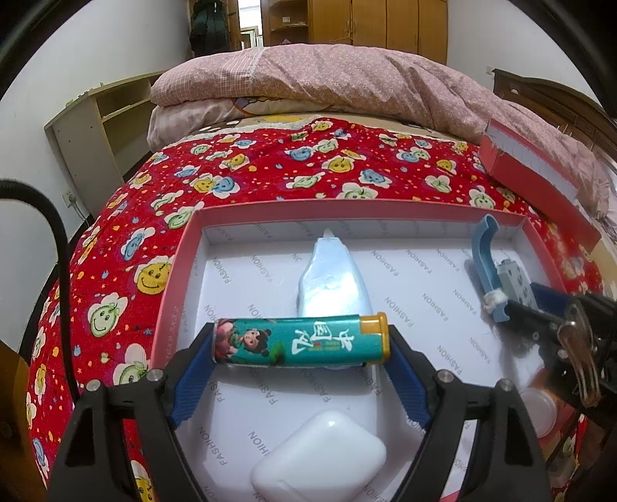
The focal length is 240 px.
Is the teal lighter at <301, 341> nearer the camera than the light blue pointed case at <332, 282> is? True or false?
True

Distance of the red box at <181, 267> from the lens (cm)? Reply in plain English.
The camera is separated from the red box at <181, 267> by 11.9 cm.

how far away is the white earbud case at <318, 460> from the folded pink duvet at <347, 81>
Answer in cm. Reply in plain English.
In the real scene, the folded pink duvet at <347, 81> and the white earbud case at <318, 460> are separated by 64.5 cm, point to point.

From this vantage point, how far off is the folded pink duvet at <347, 81> (cm)? Reply in plain English.
From where the picture was taken, the folded pink duvet at <347, 81> is about 43.8 cm away.

Which sits further from the lens, point <449, 273> or the white earbud case at <318, 460>? Reply in plain English.
Checking the white earbud case at <318, 460> against point <449, 273>, the farther from the camera turns out to be point <449, 273>.

Checking: how far is the red box at <181, 267> from point <344, 459> (cm)? Reply in plain English.
The distance from the red box at <181, 267> to point <344, 459> is 12.3 cm.

Depth-wise, how much farther is point <454, 106> than point <460, 317> (cm)? Reply in plain English.
Subtracting the depth of point <460, 317> from that of point <454, 106> gives 28.8 cm.

Of point <196, 316> and point <344, 459>, which one is farther from the camera? Reply in plain English.
Of the two, point <344, 459> and point <196, 316>, the farther is point <196, 316>.

